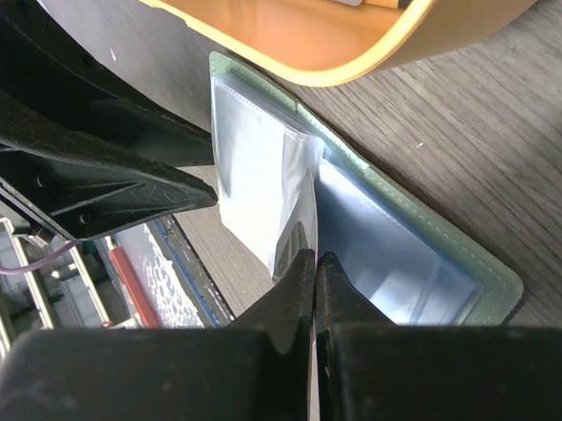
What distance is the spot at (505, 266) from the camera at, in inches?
4.1 in

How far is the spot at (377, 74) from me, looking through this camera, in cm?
11.9 cm

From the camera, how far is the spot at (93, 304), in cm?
396.3 cm

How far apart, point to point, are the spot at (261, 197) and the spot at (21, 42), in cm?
12.5 cm

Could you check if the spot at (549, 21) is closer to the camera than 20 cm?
Yes

